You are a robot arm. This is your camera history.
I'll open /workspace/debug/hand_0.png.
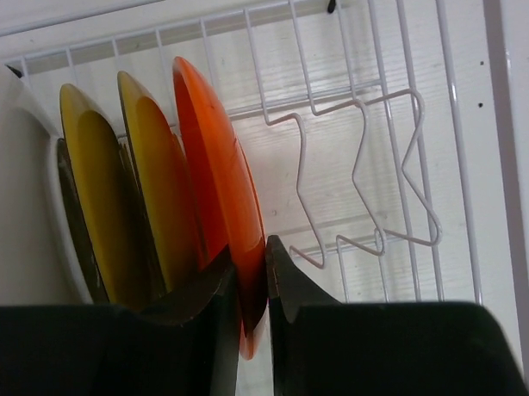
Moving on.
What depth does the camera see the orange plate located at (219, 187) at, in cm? 12.1 cm
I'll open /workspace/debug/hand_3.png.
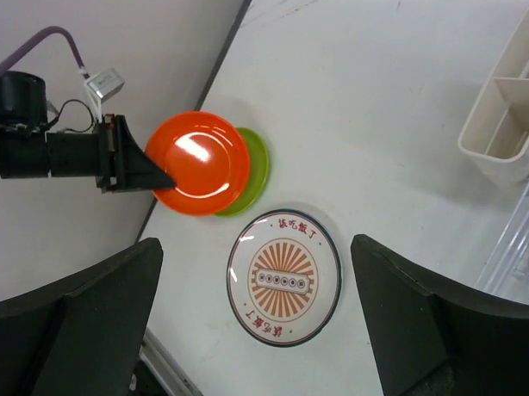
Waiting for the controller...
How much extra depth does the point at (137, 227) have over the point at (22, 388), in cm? 69.1 cm
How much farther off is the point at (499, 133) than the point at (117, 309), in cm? 14.1 cm
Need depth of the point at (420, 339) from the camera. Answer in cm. 8.2 cm
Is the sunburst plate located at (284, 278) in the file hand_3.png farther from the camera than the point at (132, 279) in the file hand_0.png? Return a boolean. True
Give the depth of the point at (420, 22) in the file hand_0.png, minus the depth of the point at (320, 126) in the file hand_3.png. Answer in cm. -24.8 cm
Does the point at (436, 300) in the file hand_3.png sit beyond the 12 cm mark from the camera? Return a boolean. False
